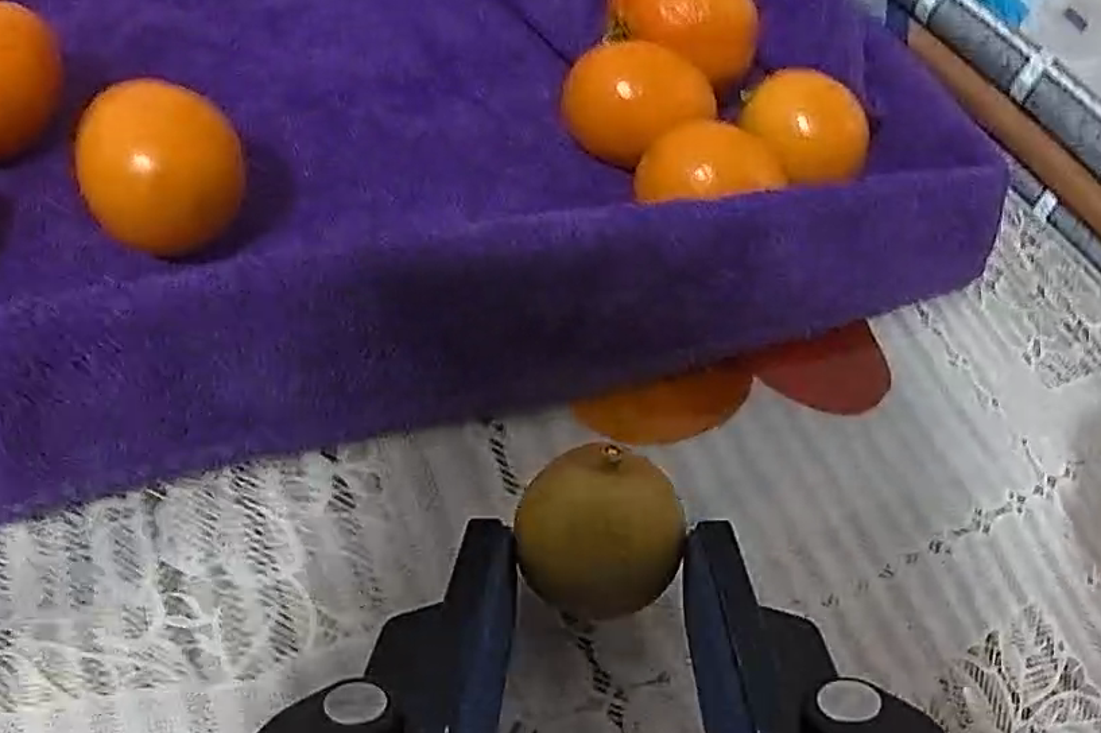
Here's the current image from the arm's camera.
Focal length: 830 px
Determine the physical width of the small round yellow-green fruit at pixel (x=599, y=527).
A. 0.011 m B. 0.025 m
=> B.
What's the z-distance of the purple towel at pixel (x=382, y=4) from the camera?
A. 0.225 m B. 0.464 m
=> A.
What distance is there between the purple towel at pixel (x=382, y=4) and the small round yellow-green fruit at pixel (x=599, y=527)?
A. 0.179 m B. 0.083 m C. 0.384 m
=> A.
